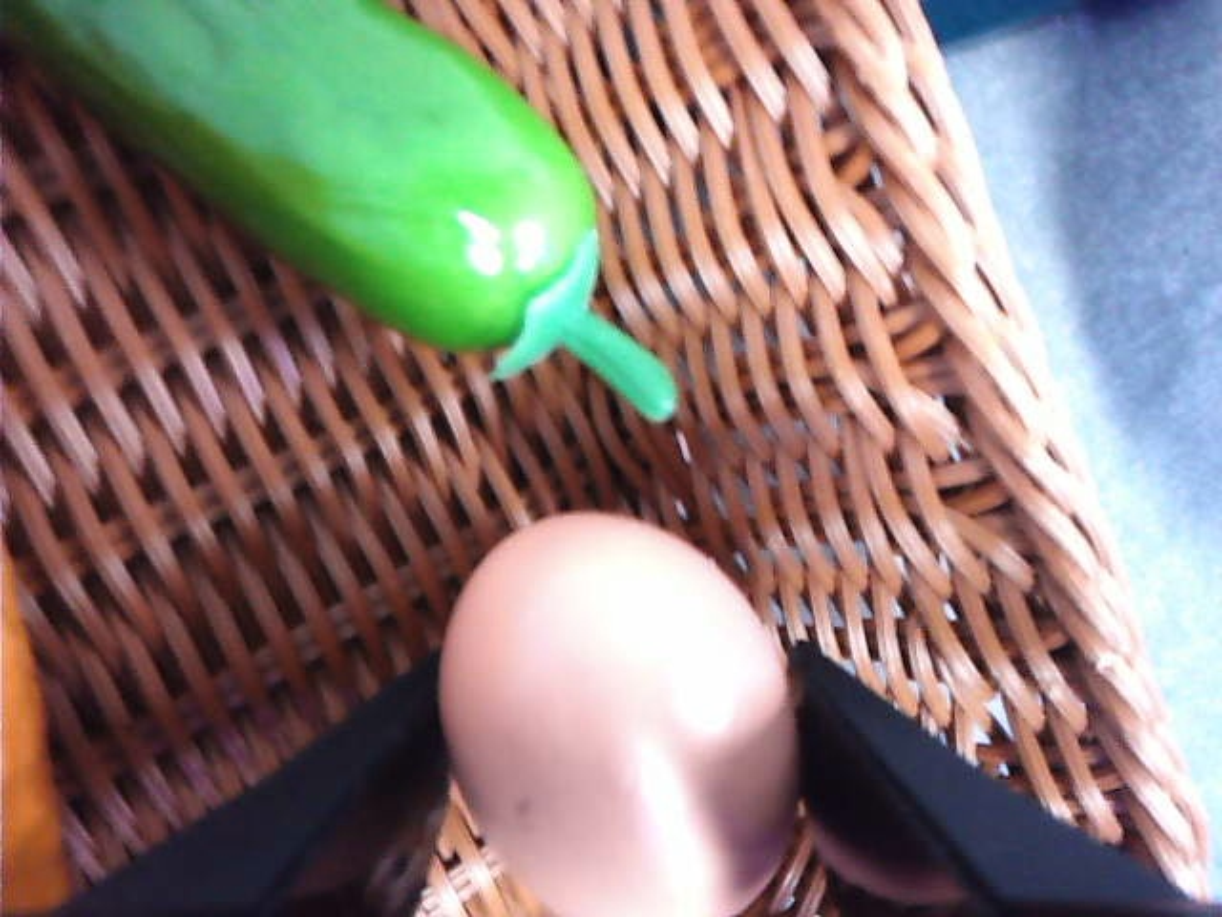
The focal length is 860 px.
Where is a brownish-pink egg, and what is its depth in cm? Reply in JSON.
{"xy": [623, 717], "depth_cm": 8.9}
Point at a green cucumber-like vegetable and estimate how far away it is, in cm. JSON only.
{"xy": [323, 153], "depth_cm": 9.2}
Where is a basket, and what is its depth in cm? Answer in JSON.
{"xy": [860, 383], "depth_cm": 11.2}
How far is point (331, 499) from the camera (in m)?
0.122
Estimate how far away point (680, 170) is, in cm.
11.4
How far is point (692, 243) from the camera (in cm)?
11.6
